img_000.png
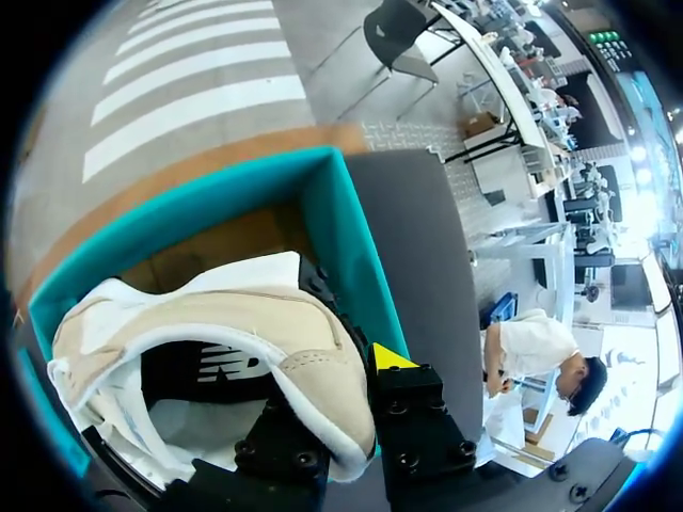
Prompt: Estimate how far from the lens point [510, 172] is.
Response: 142.8 centimetres

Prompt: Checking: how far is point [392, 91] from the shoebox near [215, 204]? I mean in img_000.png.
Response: 176.7 centimetres

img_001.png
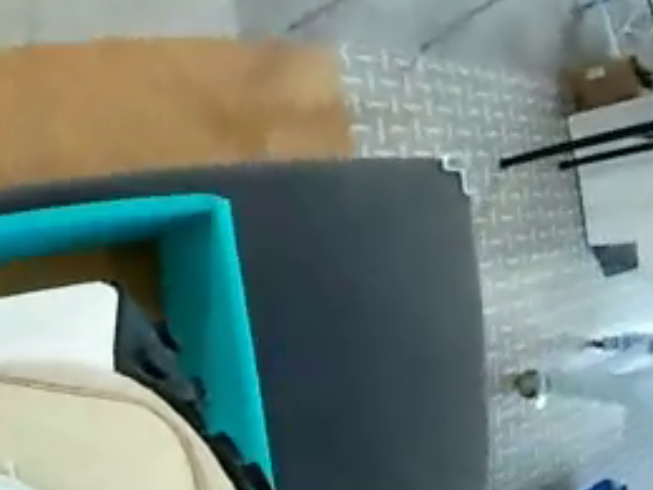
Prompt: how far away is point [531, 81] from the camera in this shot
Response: 189.4 centimetres

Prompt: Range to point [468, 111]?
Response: 168.3 centimetres

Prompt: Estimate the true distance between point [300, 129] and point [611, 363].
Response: 126.1 centimetres

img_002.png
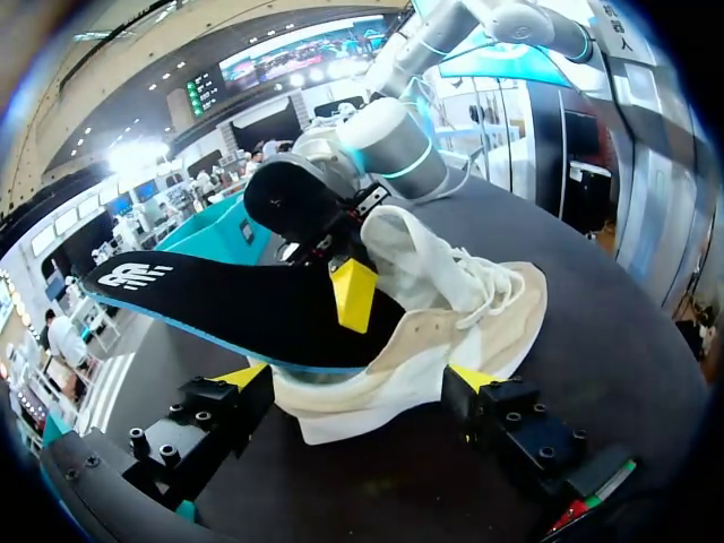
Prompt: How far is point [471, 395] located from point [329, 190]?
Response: 17.5 centimetres

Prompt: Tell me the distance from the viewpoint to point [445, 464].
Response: 13.7 centimetres

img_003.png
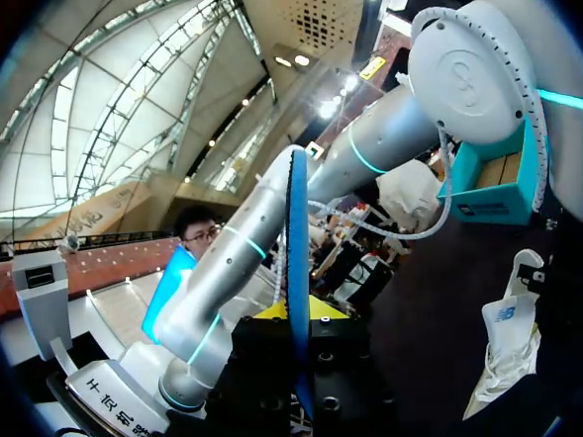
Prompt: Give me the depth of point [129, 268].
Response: 245.8 centimetres

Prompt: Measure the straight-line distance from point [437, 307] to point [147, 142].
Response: 570.1 centimetres

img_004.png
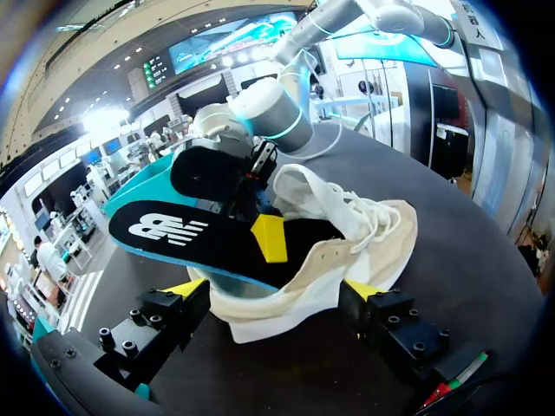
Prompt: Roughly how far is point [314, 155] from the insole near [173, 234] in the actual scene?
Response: 51.4 centimetres

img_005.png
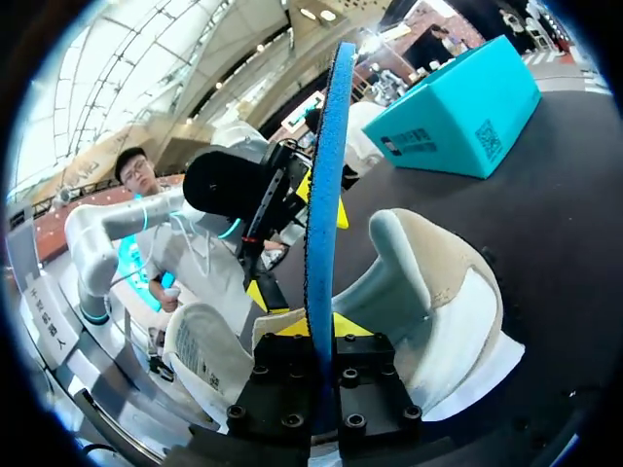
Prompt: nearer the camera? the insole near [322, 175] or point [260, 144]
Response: the insole near [322, 175]

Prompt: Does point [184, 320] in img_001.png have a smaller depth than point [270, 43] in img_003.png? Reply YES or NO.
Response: YES

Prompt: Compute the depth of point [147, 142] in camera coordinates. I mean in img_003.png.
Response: 398.1 centimetres

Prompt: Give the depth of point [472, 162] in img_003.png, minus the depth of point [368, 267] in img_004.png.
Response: 39.5 centimetres

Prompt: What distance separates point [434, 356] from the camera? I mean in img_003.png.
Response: 32.8 centimetres

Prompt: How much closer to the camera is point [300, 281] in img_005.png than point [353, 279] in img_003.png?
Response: 83.8 centimetres

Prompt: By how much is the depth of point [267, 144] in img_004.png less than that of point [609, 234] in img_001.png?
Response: 173.0 centimetres

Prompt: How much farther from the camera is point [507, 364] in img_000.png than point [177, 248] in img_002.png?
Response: 40.4 centimetres

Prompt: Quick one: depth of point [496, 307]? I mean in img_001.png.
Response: 166.5 centimetres

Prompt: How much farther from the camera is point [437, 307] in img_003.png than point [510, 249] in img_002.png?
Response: 11.9 centimetres

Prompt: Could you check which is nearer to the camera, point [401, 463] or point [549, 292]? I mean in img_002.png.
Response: point [401, 463]

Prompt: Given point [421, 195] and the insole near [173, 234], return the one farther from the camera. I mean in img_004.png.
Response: point [421, 195]

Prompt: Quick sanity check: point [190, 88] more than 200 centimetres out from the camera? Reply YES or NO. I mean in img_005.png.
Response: YES

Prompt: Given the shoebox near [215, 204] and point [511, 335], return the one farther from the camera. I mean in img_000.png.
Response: point [511, 335]

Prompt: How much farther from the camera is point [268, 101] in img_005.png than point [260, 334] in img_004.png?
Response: 515.5 centimetres

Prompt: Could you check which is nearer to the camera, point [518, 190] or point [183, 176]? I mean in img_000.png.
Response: point [183, 176]

